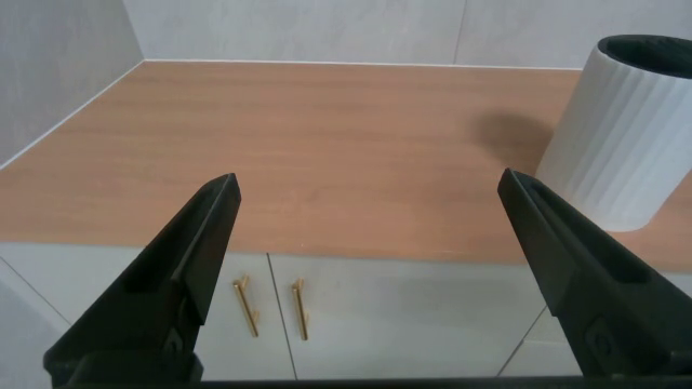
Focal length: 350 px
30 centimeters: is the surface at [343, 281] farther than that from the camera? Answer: yes
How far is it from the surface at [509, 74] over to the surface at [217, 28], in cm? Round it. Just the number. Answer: 73
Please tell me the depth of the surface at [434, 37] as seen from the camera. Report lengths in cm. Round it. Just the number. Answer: 85
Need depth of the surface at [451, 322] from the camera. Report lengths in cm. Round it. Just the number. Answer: 59
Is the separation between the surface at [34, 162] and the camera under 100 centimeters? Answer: yes
